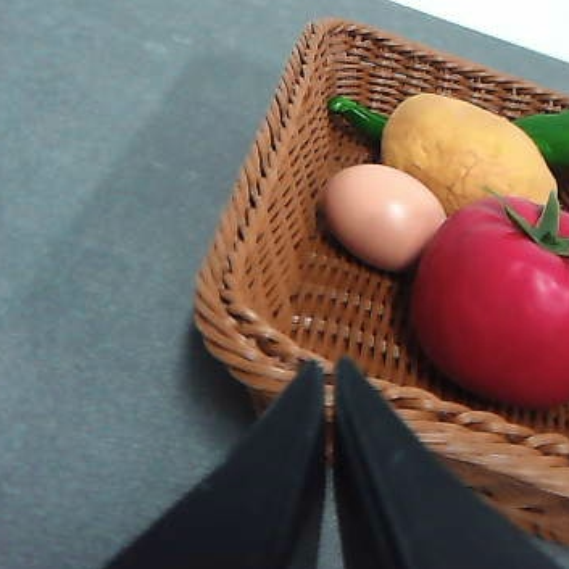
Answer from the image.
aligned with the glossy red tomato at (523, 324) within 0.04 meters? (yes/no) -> no
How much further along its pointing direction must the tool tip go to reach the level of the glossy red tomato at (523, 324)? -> 10.9 centimeters from the fingertips.
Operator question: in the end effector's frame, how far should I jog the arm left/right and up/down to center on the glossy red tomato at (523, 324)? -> It's 6.3 centimeters to the right and 5.1 centimeters down.
